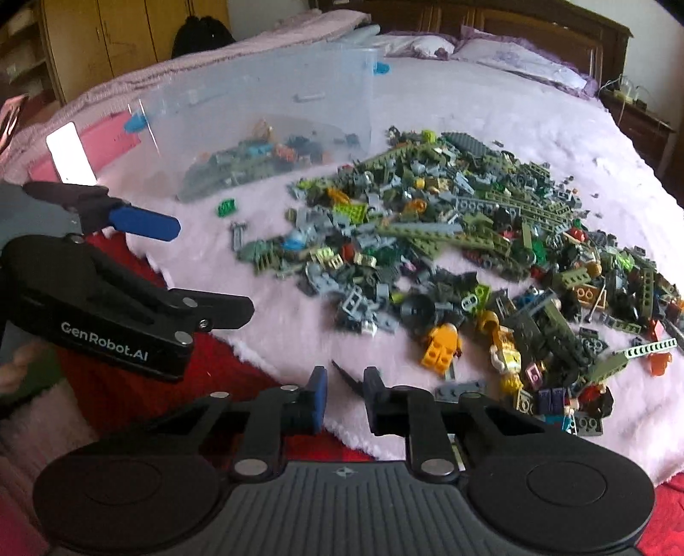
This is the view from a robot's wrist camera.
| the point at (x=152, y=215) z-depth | 191 mm |
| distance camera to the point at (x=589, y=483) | 41 mm |
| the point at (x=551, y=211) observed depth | 282 mm |
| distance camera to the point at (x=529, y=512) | 39 mm |
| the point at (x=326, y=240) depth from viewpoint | 258 mm |
